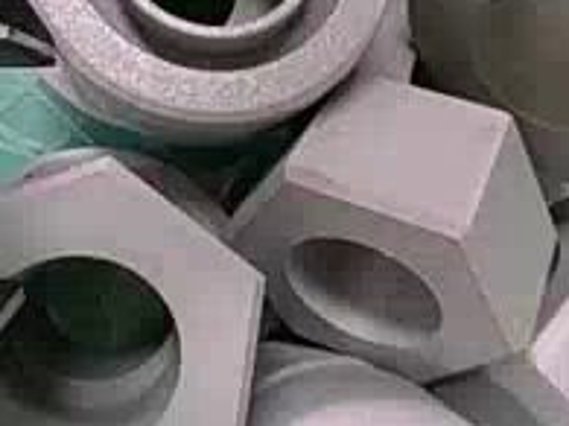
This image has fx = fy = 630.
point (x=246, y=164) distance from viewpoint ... 9 inches
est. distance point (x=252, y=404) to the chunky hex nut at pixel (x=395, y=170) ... 3 inches
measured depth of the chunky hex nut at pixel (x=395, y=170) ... 7 inches
